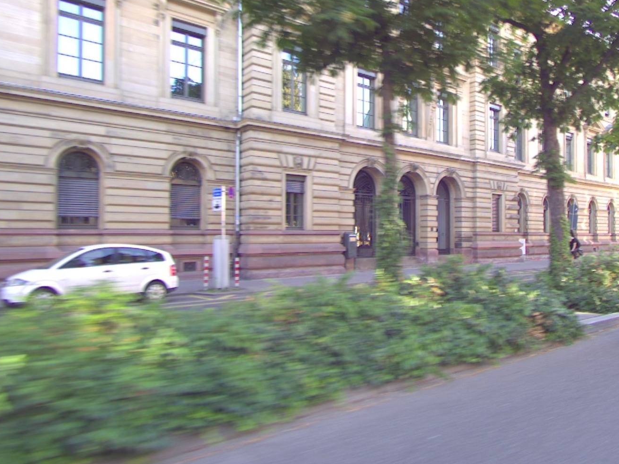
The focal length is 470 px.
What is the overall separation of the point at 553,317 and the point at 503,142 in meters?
23.6

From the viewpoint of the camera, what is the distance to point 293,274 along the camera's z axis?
18.2 metres

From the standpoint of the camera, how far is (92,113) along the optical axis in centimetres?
1575

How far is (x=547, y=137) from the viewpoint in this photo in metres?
10.8

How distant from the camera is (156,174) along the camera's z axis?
16.8 metres

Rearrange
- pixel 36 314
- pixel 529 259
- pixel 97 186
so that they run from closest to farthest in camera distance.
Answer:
pixel 36 314 < pixel 97 186 < pixel 529 259

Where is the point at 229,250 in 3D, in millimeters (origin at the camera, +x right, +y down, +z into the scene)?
(-3006, 666, 18243)

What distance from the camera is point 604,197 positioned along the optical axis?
3674cm

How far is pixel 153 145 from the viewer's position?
54.9 feet

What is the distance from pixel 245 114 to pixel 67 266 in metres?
8.34

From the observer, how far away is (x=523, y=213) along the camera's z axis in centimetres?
3012

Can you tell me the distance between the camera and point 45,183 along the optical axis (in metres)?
15.0

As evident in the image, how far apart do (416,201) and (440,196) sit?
3132 millimetres

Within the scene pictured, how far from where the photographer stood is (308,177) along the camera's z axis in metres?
19.3

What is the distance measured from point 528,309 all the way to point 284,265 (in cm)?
1286

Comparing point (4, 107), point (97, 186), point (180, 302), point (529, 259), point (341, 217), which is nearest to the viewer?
point (180, 302)

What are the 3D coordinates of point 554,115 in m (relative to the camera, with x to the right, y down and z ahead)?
(5.87, -2.67, 10.64)

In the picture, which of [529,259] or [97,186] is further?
[529,259]

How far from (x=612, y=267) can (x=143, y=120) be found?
1473cm

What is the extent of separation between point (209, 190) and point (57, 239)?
5115 mm

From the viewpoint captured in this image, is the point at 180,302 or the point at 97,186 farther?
the point at 97,186

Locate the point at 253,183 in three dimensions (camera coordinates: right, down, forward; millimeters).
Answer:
(-2085, -1777, 17854)

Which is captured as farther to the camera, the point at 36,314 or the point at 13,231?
the point at 13,231
